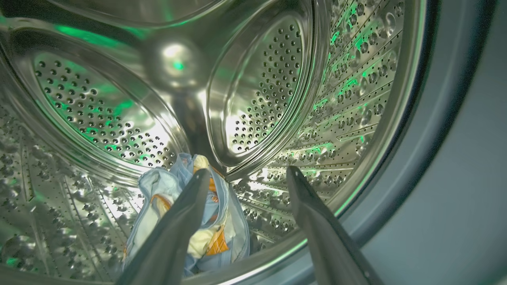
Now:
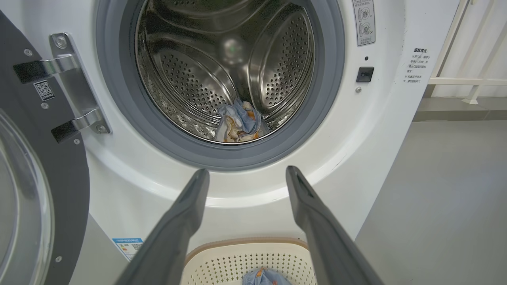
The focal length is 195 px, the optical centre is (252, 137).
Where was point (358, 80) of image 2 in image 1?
out of view
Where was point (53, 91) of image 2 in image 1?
out of view
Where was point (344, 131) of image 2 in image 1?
out of view
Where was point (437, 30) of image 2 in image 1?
out of view
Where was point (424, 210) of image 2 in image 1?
out of view
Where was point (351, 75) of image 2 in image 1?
out of view
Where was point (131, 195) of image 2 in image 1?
out of view
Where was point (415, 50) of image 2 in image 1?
out of view
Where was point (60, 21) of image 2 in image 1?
out of view
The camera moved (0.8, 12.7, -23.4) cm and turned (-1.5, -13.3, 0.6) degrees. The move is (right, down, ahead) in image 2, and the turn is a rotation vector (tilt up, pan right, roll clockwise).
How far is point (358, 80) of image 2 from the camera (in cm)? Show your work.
In image 1: out of view, so can't triangulate
Depth by eye ≈ 27.7 cm
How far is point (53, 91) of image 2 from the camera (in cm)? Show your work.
In image 1: out of view, so can't triangulate
Depth by eye ≈ 21.8 cm
